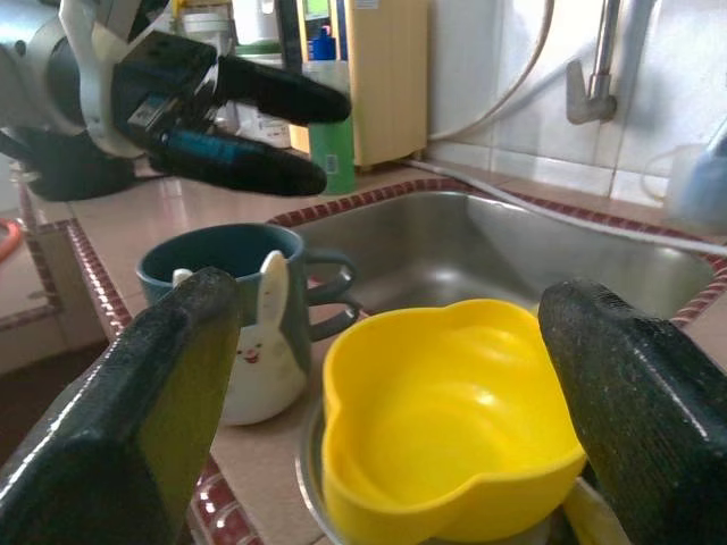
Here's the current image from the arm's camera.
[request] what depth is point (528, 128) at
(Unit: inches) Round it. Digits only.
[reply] 26
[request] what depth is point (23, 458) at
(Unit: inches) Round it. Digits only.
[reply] 2
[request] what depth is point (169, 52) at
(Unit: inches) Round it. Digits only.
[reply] 9
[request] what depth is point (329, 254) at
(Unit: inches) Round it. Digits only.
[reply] 10
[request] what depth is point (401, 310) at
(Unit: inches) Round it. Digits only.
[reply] 9
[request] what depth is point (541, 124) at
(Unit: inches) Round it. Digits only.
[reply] 25
